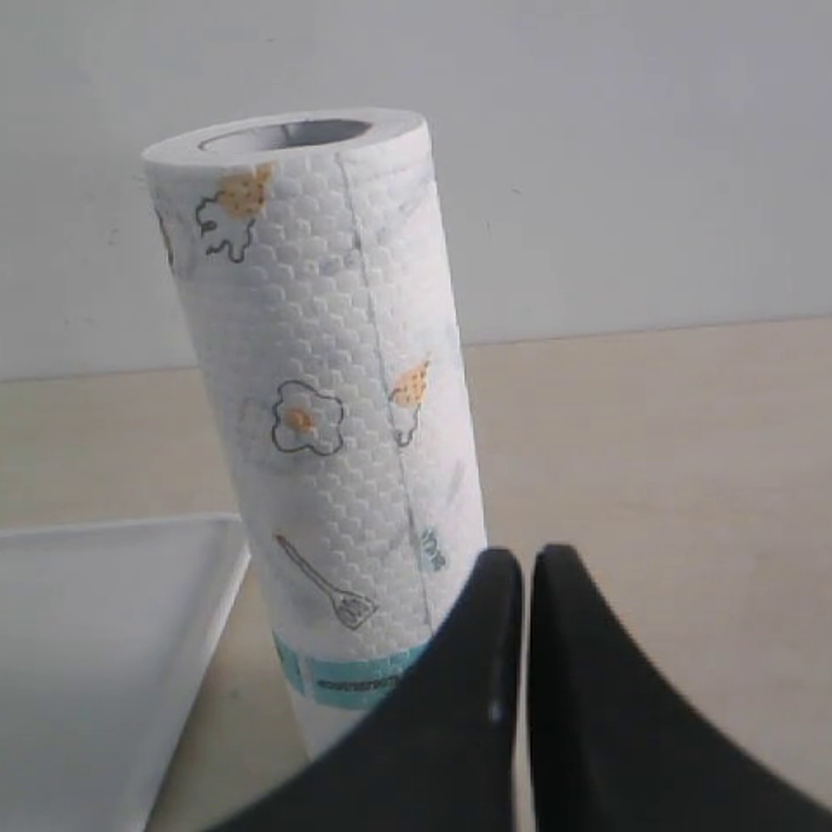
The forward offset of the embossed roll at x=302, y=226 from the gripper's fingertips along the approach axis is 4.8in.
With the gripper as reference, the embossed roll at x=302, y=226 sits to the left.
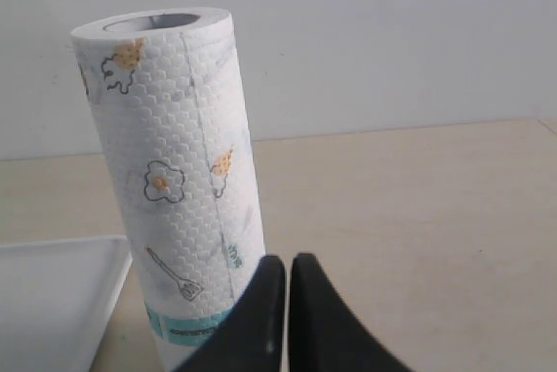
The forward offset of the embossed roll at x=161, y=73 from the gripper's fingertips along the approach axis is 4.8in.
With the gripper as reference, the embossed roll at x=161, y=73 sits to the left.
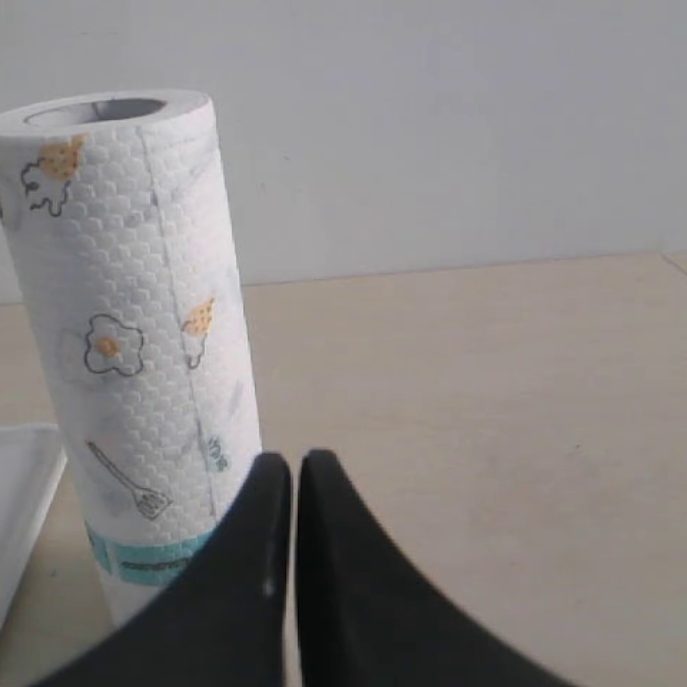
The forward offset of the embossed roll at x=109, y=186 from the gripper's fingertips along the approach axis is 4.8in.
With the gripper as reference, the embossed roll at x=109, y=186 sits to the left.
